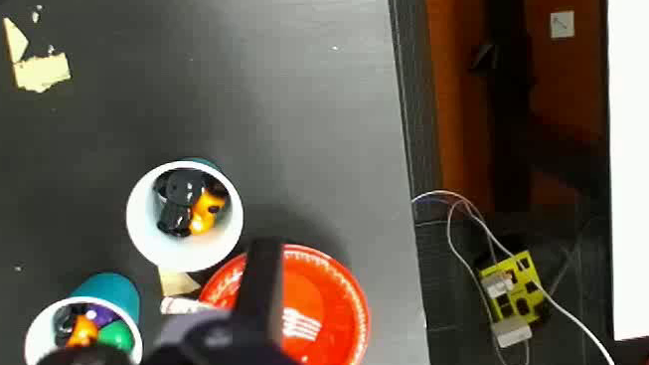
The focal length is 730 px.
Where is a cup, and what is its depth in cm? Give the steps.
Location: (192, 253)
Opposite edges: (132, 242), (235, 190)
Size in pixels = √((235 - 132)² + (242 - 190)²) = 115 px
Actual size ≈ 10.5 cm
Depth = focal length · actual size / size in pixels = 730 · 10.5 / 115 = 66.7 cm
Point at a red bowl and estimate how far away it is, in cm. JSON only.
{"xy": [324, 300], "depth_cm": 78.5}
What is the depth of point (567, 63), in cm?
161.7
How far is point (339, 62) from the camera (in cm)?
73.3
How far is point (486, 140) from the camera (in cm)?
164.9
